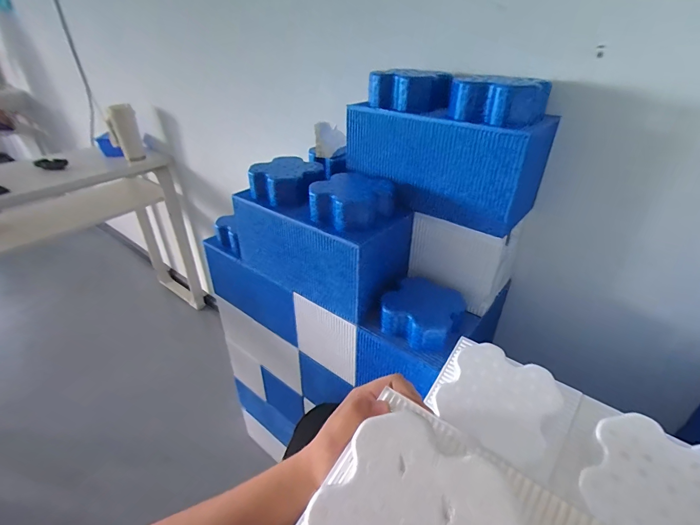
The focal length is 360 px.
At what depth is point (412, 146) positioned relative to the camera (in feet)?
1.835

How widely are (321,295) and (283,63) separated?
1377 mm

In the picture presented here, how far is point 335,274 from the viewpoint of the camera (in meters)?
0.576

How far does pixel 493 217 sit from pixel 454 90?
0.188m

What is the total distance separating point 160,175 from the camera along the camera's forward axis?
4.475 feet

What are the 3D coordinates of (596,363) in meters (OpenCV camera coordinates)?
(0.459, 0.188, 0.671)

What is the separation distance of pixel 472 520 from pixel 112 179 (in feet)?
5.183

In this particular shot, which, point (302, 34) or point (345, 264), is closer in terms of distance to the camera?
point (345, 264)

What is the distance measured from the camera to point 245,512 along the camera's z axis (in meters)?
0.325

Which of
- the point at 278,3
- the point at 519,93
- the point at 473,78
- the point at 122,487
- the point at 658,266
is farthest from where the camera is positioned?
the point at 278,3

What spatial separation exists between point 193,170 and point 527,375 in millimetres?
1441

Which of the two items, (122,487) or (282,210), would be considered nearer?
(282,210)

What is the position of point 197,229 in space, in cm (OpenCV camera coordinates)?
(-69.0, -14.7, 162.7)

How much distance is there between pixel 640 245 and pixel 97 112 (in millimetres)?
2288

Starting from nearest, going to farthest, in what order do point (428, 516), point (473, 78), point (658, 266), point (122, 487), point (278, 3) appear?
point (428, 516), point (473, 78), point (658, 266), point (122, 487), point (278, 3)

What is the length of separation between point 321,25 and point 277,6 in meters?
0.202

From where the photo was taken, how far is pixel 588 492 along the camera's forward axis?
0.329 meters

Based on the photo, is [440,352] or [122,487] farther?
[122,487]

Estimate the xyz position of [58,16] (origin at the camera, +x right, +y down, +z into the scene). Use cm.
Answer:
(-115.5, -97.8, 142.6)

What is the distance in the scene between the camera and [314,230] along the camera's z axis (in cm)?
56.5

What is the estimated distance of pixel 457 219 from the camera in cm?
56.5

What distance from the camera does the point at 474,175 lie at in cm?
52.1

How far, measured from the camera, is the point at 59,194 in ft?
4.000
